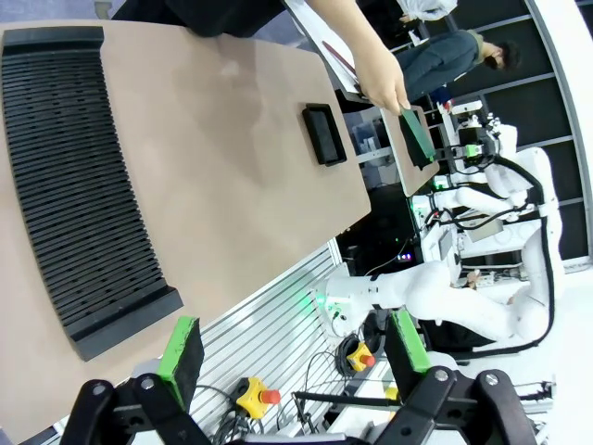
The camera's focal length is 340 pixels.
Do you think the spot at (x=200, y=90) or the spot at (x=136, y=123) is closer to the camera?
Weighing the spot at (x=200, y=90) against the spot at (x=136, y=123) for camera distance, the nearer is the spot at (x=136, y=123).
Need depth of the spot at (x=86, y=335) from the camera.
Relative to the camera, the spot at (x=86, y=335) sits at a depth of 0.358 m.
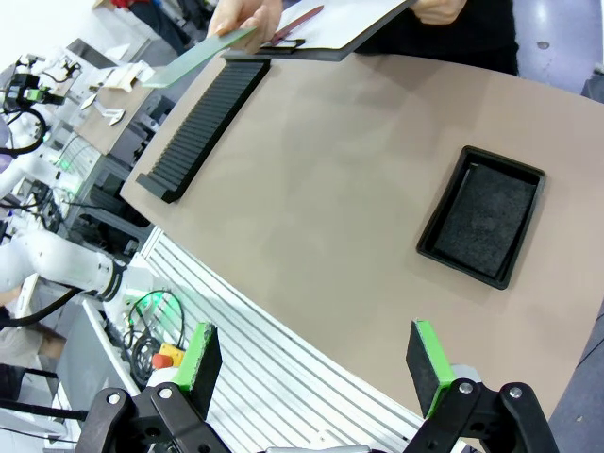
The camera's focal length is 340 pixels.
Do you think the spot at (x=207, y=220) or the spot at (x=314, y=242) is closer to the camera?
Weighing the spot at (x=207, y=220) against the spot at (x=314, y=242) for camera distance, the nearer is the spot at (x=314, y=242).
Need depth of the spot at (x=327, y=142) from the camera.
Relative to the camera, the spot at (x=327, y=142) sits at a depth of 0.647 m.
